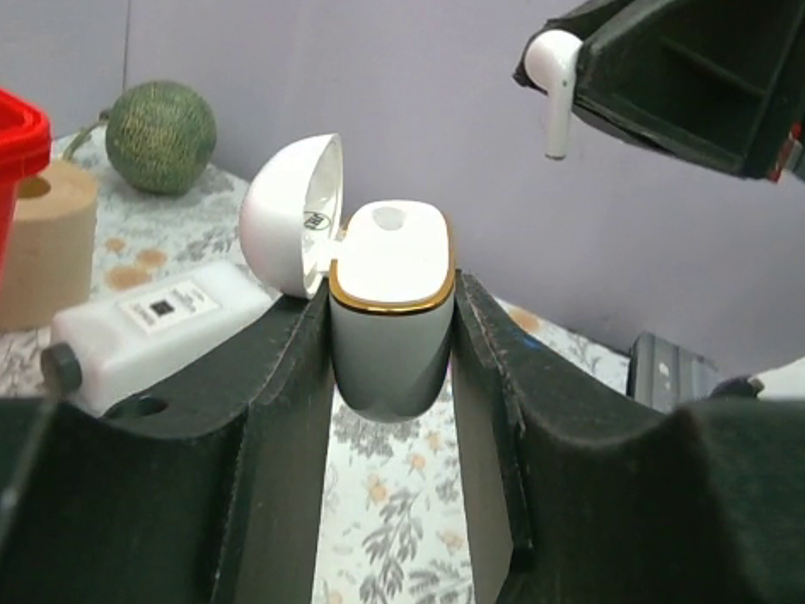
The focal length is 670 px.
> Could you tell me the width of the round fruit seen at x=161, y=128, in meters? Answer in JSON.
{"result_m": 0.112}
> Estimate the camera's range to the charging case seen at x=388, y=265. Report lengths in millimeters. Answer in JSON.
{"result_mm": 122}
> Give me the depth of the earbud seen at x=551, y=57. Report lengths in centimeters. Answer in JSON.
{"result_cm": 16.4}
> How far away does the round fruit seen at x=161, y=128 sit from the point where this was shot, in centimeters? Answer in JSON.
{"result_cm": 68.9}
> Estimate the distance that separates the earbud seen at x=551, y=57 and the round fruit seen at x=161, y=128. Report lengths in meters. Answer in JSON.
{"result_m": 0.598}
